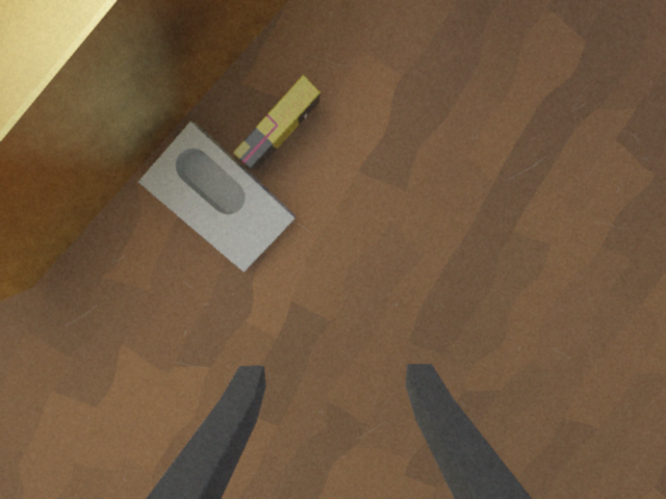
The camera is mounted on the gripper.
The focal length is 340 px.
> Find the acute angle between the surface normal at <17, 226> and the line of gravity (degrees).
90
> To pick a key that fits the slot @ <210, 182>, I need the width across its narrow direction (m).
0.03
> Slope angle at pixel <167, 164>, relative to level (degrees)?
0
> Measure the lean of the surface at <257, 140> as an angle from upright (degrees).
90
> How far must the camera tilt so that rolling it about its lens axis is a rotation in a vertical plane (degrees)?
77
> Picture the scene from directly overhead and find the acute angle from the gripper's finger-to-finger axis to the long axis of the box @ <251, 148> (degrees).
45
